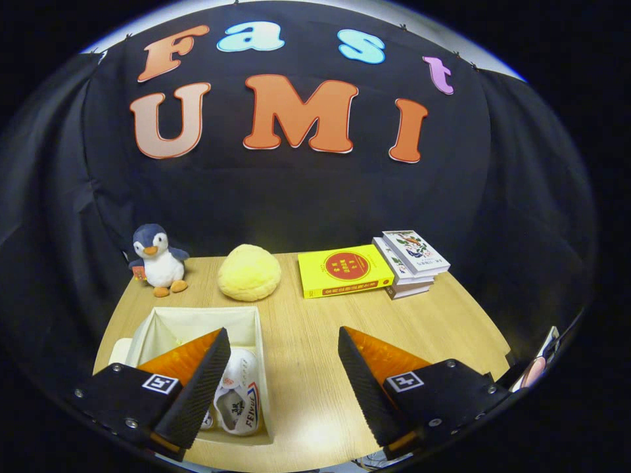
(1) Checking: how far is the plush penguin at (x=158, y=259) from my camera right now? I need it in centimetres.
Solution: 45.3 cm
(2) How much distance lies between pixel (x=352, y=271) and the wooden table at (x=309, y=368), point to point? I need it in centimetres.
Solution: 32.8 cm
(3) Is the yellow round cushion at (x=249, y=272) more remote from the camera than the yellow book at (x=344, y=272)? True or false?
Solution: false
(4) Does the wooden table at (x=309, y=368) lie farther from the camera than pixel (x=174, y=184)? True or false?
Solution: false
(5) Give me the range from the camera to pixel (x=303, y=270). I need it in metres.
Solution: 0.615 m
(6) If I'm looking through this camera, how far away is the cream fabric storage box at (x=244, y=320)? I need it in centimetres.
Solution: 32.5 cm
